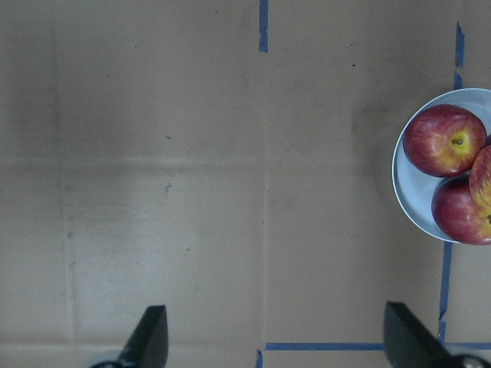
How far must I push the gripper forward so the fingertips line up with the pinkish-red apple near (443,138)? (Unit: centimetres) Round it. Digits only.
22
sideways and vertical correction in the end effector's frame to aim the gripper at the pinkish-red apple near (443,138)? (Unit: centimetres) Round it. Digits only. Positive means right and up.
+19, +8
